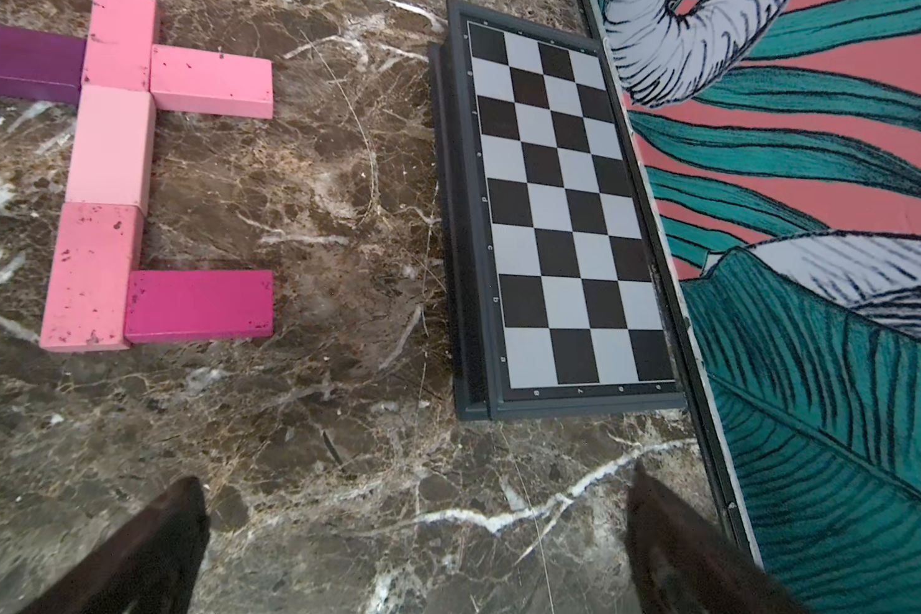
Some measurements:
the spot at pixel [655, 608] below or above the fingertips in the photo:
below
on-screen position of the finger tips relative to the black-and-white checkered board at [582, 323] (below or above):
below
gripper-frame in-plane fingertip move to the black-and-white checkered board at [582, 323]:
9.3 cm to the right; 4.8 cm down
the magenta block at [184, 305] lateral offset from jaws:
10.5 cm to the left
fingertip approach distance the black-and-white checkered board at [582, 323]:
13.3 cm
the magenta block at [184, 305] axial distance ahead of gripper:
9.8 cm
